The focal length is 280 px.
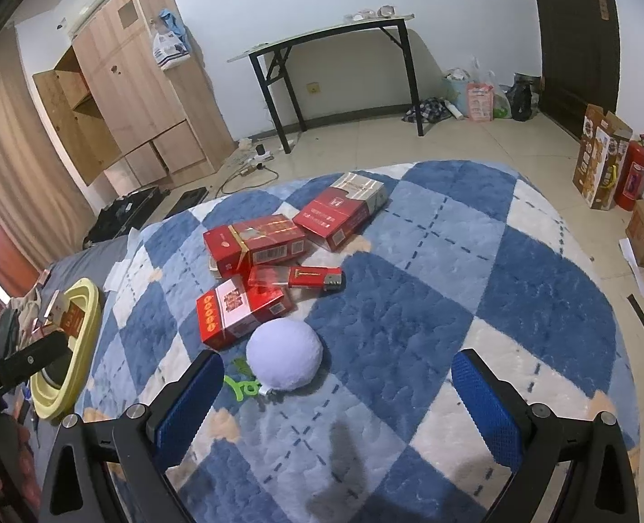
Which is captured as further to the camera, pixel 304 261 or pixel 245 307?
pixel 304 261

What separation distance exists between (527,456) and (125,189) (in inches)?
105.46

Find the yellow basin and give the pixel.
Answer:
(80,352)

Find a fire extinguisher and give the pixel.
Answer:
(635, 175)

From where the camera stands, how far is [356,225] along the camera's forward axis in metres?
0.268

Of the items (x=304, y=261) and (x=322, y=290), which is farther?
(x=304, y=261)

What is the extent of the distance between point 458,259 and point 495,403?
0.167 meters

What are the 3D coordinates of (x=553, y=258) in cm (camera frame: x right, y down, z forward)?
(19.6, -0.4, 17.7)

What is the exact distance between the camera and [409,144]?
4.380 feet

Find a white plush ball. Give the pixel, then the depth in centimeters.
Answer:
(285, 354), 18.7 centimeters

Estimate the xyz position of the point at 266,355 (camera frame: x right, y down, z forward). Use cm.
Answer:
(-4.0, 6.8, 19.2)

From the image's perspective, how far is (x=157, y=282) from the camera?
341 millimetres

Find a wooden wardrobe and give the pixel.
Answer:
[121,89]

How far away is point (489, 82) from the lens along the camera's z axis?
1.249 metres

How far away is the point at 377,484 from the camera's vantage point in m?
0.132

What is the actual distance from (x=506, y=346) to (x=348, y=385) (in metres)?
0.116

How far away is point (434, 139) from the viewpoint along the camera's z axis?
1322mm

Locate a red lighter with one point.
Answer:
(315, 278)

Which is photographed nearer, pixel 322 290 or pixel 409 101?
pixel 322 290

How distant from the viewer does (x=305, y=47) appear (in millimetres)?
1419

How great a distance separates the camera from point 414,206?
267 mm

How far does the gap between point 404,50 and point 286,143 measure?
884 millimetres
